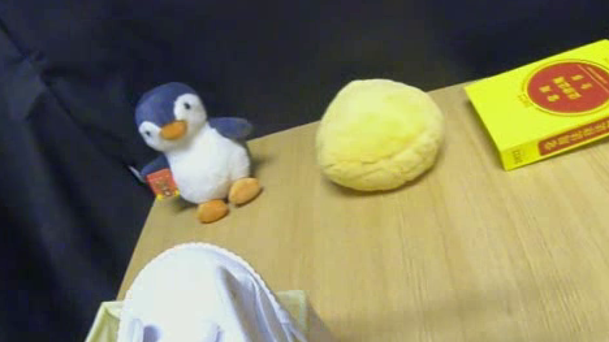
> Would shifting the yellow book a little to the left in the picture bring it closer to the plush penguin there? Return JSON.
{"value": "yes"}
> Does a leftward nudge carry the yellow book toward the centre or away from the centre of the image? Return JSON.
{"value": "toward the centre"}
> If the plush penguin and the fuzzy yellow ball were packed in a box in reverse order from how the photo shows them, which side would the plush penguin be on, left or right? Return JSON.
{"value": "right"}
